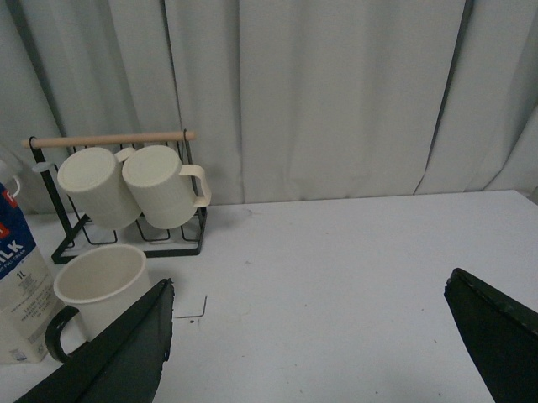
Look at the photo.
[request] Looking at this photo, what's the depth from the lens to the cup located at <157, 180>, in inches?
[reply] 16.4 inches
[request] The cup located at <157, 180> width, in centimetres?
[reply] 9.4 centimetres
